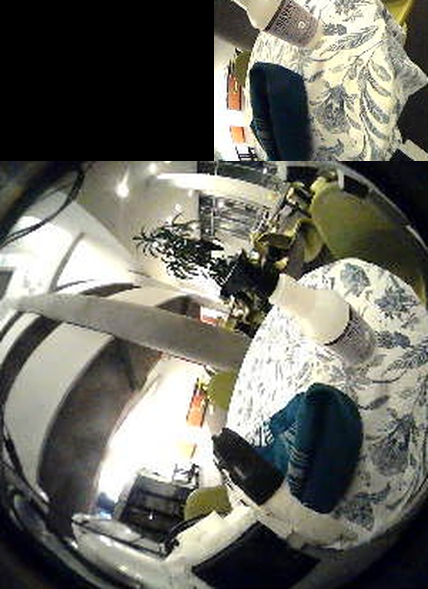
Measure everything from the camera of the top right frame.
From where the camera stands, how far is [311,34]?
8.73 inches

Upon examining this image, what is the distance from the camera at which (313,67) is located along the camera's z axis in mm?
247

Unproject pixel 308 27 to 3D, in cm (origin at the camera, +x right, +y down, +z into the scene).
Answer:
(-3.0, -10.3, 21.0)

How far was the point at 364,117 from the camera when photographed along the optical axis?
15.5 centimetres

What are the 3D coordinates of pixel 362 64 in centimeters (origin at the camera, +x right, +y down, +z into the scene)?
(6.6, -2.4, 16.2)

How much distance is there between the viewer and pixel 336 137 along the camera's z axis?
0.190 meters

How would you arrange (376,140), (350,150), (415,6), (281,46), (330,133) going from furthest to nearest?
(415,6), (281,46), (330,133), (350,150), (376,140)

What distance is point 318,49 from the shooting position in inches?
9.51

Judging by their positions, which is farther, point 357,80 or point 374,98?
point 357,80

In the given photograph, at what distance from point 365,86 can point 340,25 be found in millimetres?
140

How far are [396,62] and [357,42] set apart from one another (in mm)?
77

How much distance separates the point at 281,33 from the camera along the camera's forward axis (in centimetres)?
19.7

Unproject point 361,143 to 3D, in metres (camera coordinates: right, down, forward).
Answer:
(0.053, 0.102, 0.156)

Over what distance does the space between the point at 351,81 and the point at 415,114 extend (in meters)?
0.843

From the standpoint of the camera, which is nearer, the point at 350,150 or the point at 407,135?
the point at 350,150

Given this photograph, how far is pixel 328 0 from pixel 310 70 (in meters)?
0.194

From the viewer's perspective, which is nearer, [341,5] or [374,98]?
[374,98]

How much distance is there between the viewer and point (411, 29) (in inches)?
26.22

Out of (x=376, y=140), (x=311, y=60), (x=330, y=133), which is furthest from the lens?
(x=311, y=60)

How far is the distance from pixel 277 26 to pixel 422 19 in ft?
3.867

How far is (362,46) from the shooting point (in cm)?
16.4

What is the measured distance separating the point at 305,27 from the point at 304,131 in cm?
20.7

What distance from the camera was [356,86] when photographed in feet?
0.553
